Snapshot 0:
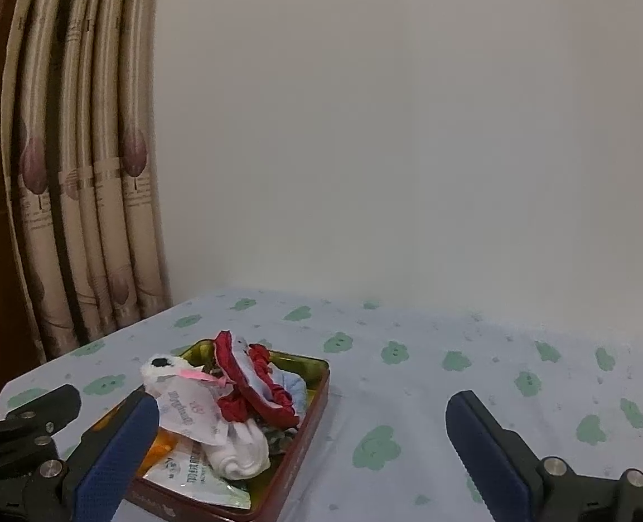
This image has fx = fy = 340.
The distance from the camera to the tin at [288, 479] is 23.9 cm.
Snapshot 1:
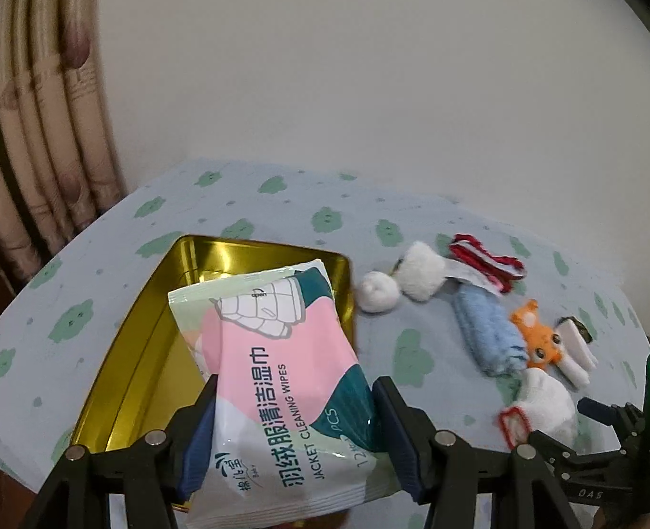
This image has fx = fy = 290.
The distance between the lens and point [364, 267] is 35.1 cm.
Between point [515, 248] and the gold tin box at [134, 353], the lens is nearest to the gold tin box at [134, 353].
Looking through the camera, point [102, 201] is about 60.6 cm away.
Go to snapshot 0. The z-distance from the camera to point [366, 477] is 26.6 cm.
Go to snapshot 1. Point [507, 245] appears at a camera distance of 45.4 cm.
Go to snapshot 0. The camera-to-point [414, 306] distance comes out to 64.9 cm.
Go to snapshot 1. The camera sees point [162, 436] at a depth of 6.3 cm.
